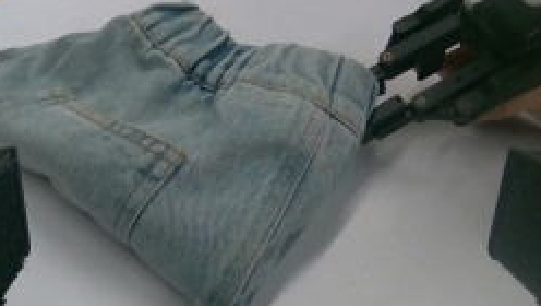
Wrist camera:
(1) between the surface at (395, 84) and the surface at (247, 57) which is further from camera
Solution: The surface at (395, 84)
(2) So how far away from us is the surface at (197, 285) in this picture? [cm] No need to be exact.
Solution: 20 cm
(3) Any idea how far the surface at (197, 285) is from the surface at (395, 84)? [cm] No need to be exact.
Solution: 25 cm
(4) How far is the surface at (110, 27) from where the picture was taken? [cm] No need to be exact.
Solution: 26 cm
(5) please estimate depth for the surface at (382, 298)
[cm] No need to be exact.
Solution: 24 cm
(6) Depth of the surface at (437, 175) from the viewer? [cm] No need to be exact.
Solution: 31 cm
